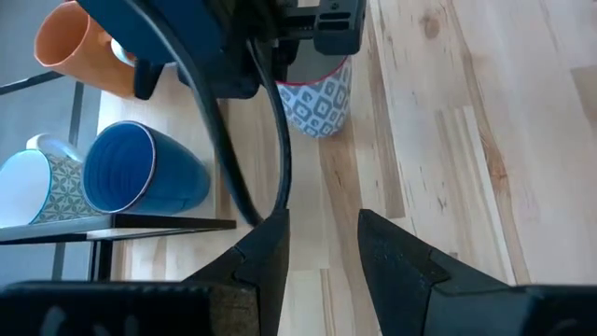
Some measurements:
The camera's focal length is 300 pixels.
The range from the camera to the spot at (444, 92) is 34.0 centimetres.
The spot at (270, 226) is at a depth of 8.8 centimetres.
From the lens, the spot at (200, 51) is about 15.9 centimetres away.
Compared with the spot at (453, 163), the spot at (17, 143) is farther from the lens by 156.2 centimetres.
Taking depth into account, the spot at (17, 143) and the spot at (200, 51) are 244.4 centimetres apart.
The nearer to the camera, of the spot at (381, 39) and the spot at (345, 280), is the spot at (345, 280).
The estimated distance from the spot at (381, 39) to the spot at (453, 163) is 17.8 centimetres.
